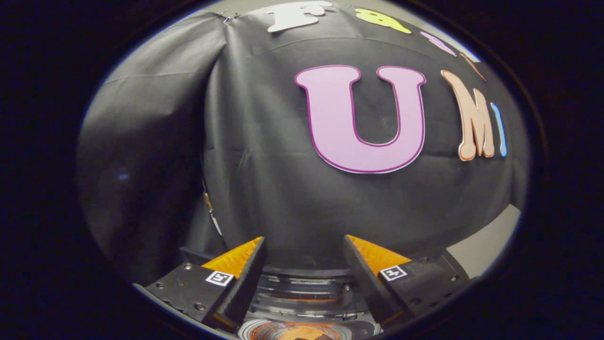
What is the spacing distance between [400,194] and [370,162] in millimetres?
119

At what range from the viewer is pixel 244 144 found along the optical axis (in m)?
0.337

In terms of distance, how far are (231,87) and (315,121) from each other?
0.767 feet

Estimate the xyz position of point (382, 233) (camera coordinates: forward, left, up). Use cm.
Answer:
(34.1, -19.9, -16.9)

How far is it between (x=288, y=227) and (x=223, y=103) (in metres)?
0.386

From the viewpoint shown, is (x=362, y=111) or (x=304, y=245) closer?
(x=362, y=111)

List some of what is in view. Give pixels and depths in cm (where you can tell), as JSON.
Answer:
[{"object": "booth wall", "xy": [283, 189], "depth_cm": 36.8}, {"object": "washing machine", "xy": [302, 295]}]

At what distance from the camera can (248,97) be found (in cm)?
31.3

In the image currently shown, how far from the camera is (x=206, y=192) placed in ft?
1.041

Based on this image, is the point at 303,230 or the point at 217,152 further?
the point at 303,230

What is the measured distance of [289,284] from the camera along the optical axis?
0.450 feet

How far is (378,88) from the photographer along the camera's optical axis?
26.2cm

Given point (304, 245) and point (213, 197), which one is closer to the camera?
point (213, 197)

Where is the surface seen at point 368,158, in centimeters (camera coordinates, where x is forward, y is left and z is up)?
(31.9, -13.8, 4.5)

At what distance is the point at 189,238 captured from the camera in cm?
25.0

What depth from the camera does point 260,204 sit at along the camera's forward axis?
0.370 metres

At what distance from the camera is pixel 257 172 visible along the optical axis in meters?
0.359

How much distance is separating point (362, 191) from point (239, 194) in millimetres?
283
